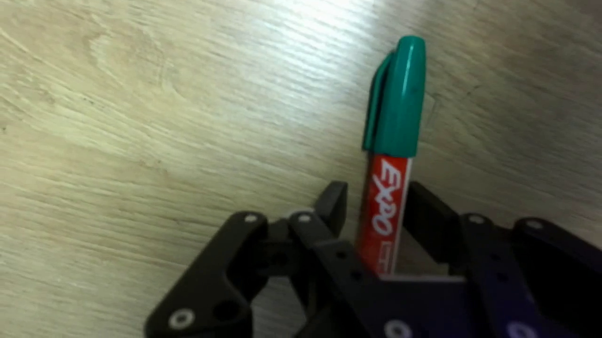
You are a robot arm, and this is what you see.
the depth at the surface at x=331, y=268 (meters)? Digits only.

0.090

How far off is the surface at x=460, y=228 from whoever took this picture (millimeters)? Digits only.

112

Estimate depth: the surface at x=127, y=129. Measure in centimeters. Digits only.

16.3

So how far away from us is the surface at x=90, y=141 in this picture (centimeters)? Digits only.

16.3

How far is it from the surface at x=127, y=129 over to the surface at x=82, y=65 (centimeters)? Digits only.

3.4

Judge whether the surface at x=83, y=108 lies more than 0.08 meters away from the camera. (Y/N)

Y

